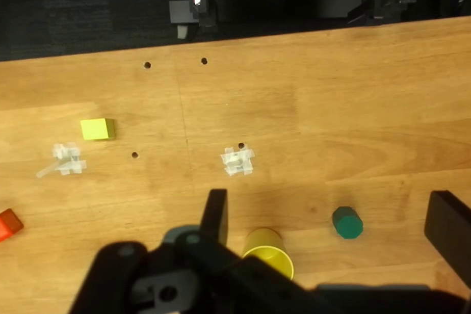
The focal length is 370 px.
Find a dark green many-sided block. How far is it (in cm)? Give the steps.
Location: (347, 224)
Edges: (337, 208), (357, 237)
Span in the image = √((357 − 337)² + (237 − 208)²) = 35 px
Actual span ≈ 5.2 cm
Depth = focal length × actual span ÷ span in the image = 370 × 5.2 ÷ 35 = 55.0 cm
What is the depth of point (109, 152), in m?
0.556
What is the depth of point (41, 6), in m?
1.188
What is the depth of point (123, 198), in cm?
57.4
